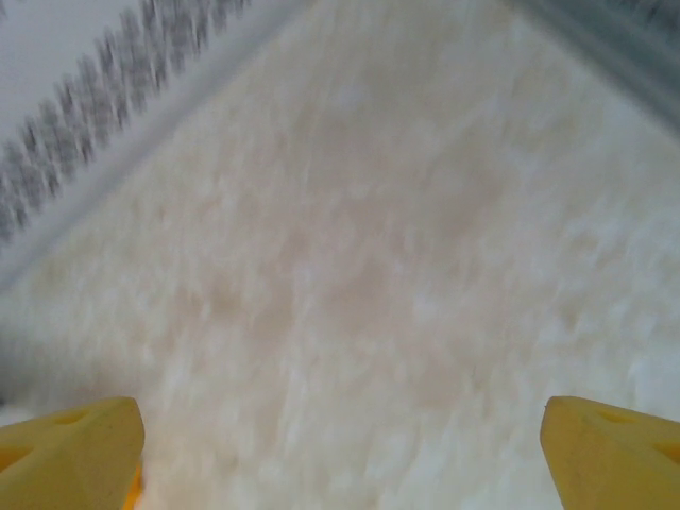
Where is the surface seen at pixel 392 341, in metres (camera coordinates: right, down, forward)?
(0.037, 0.059, 0.300)

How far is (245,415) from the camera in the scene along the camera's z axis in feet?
1.11

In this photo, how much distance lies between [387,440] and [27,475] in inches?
9.99

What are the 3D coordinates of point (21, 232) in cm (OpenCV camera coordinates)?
(-37.8, -3.3, 49.1)

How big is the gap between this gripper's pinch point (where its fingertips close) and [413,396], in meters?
0.20

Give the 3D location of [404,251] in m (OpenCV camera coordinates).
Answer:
(0.048, -0.006, 0.312)

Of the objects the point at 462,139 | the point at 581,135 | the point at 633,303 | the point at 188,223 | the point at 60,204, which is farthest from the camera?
the point at 60,204

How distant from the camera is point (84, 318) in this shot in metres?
0.46

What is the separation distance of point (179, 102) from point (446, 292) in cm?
35.7

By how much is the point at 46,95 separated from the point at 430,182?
1.194 feet

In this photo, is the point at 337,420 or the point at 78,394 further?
the point at 78,394

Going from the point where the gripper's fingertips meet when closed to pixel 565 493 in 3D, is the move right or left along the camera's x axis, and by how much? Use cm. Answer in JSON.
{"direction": "right", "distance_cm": 4.6}

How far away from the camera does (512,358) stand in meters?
0.26

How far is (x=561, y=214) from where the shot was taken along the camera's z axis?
0.27 meters

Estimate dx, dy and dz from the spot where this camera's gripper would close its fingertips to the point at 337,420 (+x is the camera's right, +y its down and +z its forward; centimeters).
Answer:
(-0.3, 8.2, 21.0)

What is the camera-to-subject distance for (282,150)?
390 millimetres

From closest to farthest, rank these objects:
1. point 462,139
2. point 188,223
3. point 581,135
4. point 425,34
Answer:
point 581,135
point 462,139
point 425,34
point 188,223

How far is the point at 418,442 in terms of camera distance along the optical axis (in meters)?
0.28

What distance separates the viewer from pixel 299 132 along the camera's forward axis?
38.5cm

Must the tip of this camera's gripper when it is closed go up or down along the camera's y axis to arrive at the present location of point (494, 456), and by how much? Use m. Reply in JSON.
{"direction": "down", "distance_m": 0.085}

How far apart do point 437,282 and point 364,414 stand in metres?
0.11

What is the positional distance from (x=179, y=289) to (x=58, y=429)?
0.35 metres

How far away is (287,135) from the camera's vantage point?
1.284 ft

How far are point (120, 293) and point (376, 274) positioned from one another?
0.950 feet

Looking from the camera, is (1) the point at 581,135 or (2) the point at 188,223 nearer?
(1) the point at 581,135

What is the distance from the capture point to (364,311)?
31.4 centimetres

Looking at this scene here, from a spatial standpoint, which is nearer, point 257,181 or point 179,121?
point 257,181
